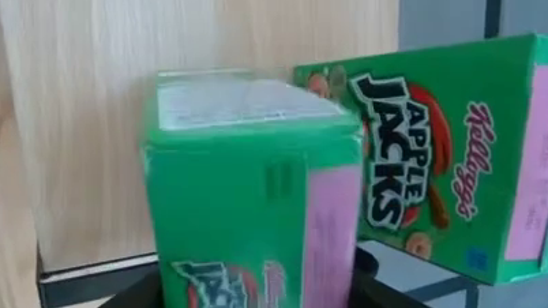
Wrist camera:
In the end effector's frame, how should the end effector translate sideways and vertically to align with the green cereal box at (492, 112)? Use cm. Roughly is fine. right: 7 cm, up: 4 cm
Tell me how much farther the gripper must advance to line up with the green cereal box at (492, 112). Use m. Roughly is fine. approx. 0.03 m
